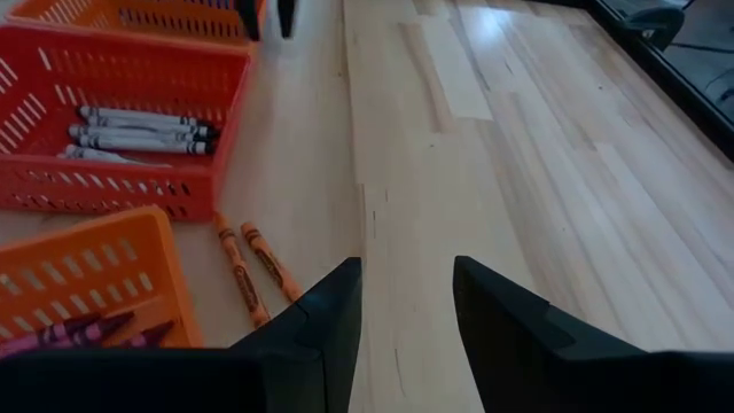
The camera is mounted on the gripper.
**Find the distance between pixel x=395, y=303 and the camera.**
I'd estimate 21.6 cm.

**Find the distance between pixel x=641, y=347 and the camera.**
I'd estimate 22.4 cm.

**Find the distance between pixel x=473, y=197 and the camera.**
I'd estimate 28.0 cm.

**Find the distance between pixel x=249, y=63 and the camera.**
I'd estimate 24.2 cm.

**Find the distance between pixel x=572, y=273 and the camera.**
I'd estimate 25.1 cm.

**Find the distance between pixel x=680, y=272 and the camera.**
I'd estimate 26.8 cm.

